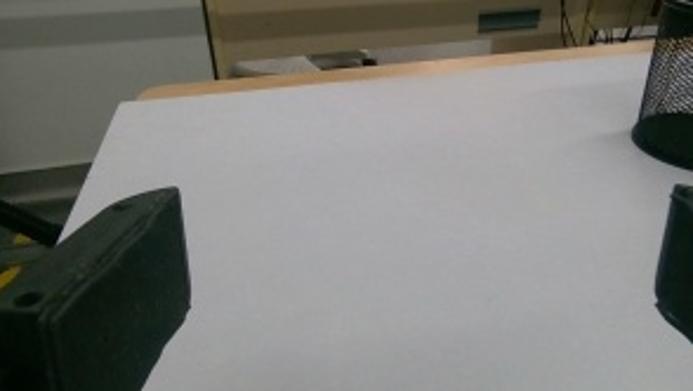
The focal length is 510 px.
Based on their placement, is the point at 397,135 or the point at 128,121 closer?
the point at 397,135

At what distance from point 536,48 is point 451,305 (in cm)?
159.7

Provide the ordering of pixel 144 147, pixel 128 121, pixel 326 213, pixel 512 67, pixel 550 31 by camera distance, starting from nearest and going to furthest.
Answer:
pixel 326 213, pixel 144 147, pixel 128 121, pixel 512 67, pixel 550 31

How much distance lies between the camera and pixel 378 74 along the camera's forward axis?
1.736ft

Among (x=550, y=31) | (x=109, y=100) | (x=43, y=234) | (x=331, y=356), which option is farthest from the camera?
(x=550, y=31)

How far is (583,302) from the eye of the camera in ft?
0.716

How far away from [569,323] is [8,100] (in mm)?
1493

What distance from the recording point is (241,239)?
0.864ft

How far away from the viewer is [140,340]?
7.7 cm

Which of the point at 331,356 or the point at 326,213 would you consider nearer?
the point at 331,356

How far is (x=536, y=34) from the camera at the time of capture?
158.7 centimetres

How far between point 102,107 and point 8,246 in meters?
0.432

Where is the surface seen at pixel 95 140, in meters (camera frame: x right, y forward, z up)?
(-0.695, 1.428, 0.155)

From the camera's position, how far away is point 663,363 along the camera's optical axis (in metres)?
0.190

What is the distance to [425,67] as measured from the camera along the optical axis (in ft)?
1.764

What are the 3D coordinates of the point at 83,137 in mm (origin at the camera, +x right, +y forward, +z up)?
(-721, 1416, 160)

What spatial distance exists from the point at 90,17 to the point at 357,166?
1208mm

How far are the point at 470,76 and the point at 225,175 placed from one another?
0.851 ft

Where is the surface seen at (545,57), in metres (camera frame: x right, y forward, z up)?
(0.224, 0.559, 0.155)

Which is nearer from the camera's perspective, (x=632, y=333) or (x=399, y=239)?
(x=632, y=333)

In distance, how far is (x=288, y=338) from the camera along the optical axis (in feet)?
0.680

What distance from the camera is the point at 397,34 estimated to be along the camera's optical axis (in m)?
1.503

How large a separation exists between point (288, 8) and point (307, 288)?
1.302 metres
